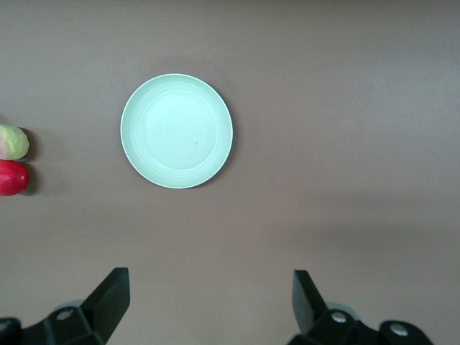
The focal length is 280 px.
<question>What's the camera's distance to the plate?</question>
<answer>Looks like 0.571 m.</answer>
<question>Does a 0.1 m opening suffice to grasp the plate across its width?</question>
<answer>no</answer>
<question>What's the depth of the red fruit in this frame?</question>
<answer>I'd say 0.563 m.</answer>
